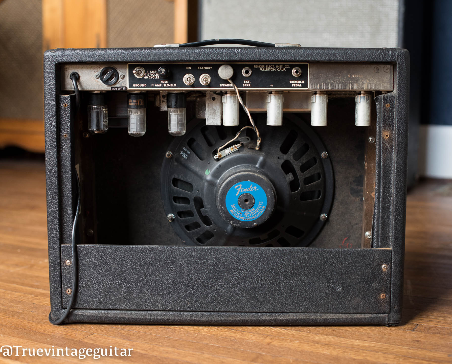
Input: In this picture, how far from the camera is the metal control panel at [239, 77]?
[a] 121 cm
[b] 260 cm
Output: [a] 121 cm
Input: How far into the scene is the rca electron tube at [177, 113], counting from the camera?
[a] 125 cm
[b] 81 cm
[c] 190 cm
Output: [a] 125 cm
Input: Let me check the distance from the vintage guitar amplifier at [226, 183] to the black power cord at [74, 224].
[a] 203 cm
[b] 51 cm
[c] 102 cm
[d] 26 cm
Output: [d] 26 cm
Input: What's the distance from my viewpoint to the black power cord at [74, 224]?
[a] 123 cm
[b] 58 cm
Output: [a] 123 cm
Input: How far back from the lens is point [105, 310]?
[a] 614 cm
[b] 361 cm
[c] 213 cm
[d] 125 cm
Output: [d] 125 cm
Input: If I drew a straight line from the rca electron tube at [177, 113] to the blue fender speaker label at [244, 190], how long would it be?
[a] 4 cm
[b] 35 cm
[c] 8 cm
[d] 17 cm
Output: [d] 17 cm
